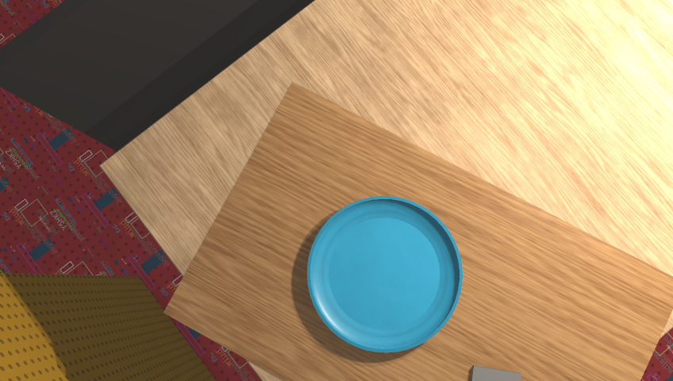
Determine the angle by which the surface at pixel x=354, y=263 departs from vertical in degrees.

90°

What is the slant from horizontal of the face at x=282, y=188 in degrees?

0°

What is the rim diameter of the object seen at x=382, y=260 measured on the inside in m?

0.22m

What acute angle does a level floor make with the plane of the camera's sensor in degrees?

8°

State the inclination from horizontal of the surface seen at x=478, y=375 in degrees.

0°

